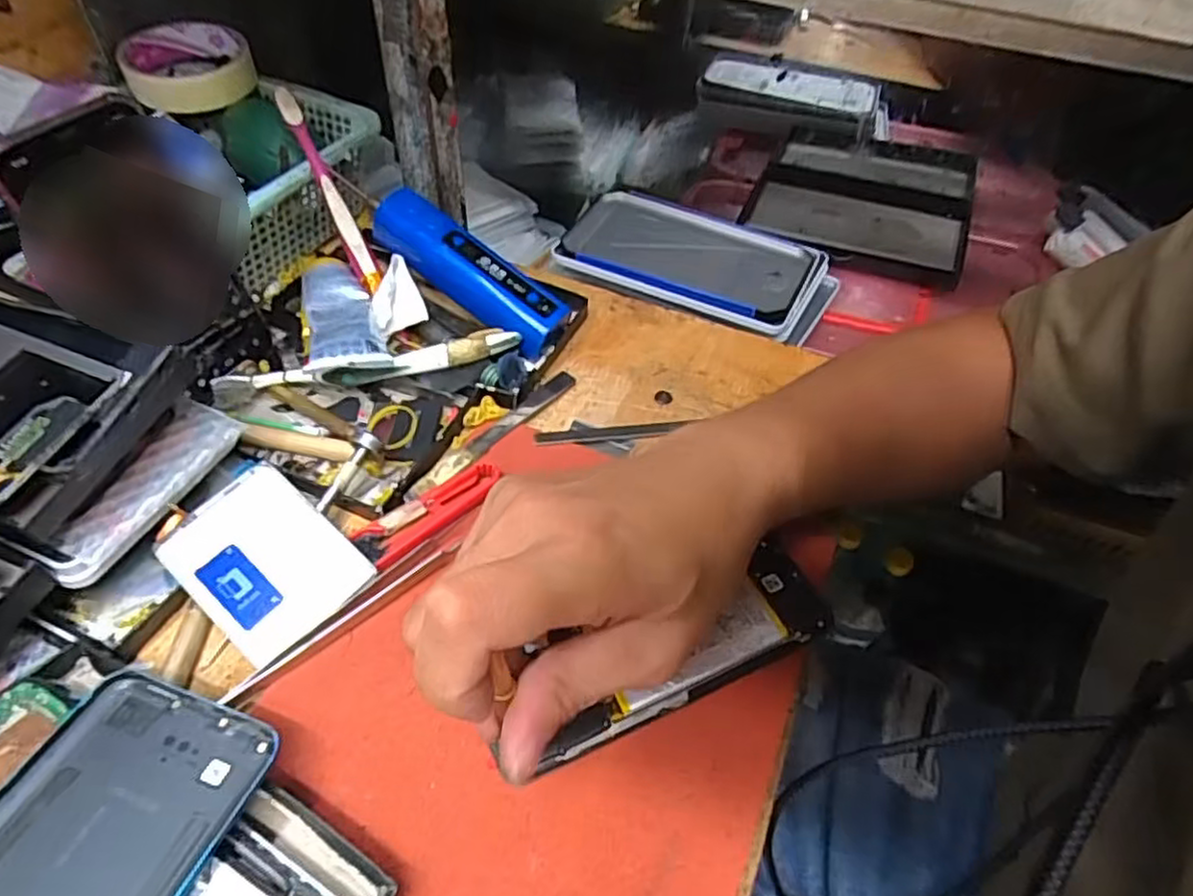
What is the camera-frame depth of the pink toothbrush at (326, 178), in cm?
44.5
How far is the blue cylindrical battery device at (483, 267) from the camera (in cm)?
43.6
